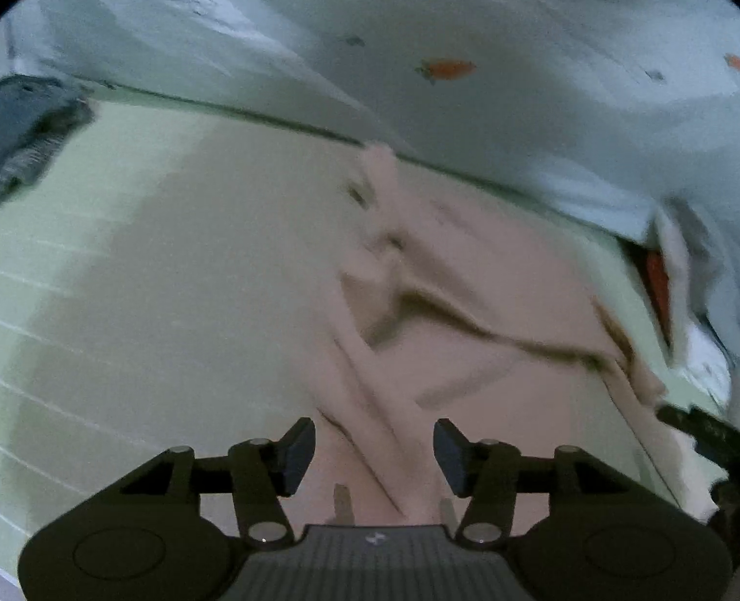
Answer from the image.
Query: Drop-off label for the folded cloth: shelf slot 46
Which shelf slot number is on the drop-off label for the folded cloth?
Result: Shelf slot 46
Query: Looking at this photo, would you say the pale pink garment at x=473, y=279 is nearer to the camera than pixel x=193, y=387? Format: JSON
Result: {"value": false}
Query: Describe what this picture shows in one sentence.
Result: A black gripper is in front of a crumpled pale pink cloth on a light green surface with white lines, with a pale fabric with orange carrot-like prints behind it.
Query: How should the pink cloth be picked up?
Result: Pinch a raised fold gently and lift it slowly so the fabric doesn't snag.
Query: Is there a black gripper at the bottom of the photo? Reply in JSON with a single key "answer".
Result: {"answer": "yes"}
